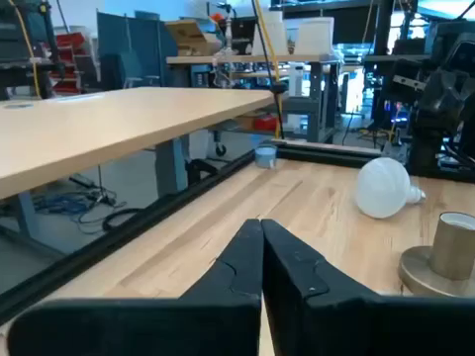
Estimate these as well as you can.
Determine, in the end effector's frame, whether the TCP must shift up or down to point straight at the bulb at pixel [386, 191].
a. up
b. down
b. down
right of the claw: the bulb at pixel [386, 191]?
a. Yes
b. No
a. Yes
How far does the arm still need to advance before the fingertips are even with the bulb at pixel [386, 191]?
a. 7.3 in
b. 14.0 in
b. 14.0 in
